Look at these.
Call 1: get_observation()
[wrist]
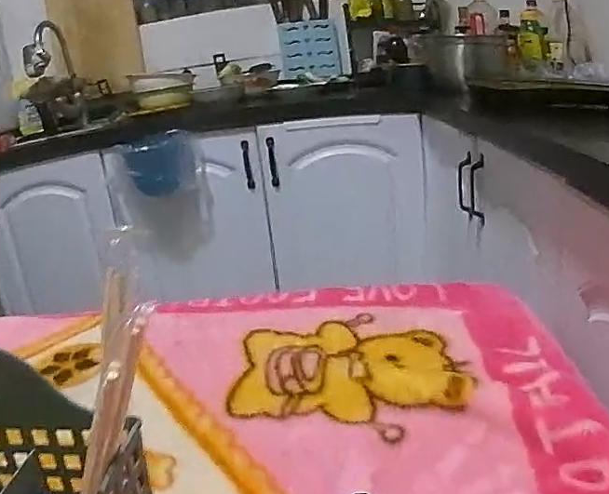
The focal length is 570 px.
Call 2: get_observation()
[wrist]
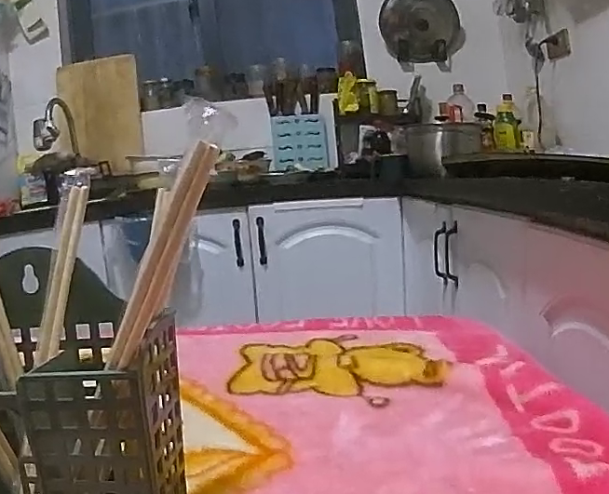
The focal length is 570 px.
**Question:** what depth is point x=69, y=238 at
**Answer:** 307 millimetres

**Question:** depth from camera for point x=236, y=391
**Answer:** 496 millimetres

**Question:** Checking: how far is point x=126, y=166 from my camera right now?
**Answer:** 1988 millimetres

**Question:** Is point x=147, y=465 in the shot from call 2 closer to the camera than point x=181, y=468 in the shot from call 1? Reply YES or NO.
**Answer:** YES

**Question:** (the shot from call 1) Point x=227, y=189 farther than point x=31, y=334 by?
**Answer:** 829 millimetres

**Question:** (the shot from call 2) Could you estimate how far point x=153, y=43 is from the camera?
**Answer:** 2161 millimetres

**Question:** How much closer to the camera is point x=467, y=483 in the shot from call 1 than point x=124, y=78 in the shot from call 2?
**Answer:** 1660 millimetres

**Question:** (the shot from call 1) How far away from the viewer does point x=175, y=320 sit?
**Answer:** 626 millimetres

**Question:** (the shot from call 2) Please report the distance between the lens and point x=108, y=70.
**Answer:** 2000 millimetres

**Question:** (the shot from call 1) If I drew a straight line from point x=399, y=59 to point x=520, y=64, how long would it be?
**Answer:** 396 millimetres

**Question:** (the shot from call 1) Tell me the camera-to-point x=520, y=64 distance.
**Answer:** 1520 millimetres

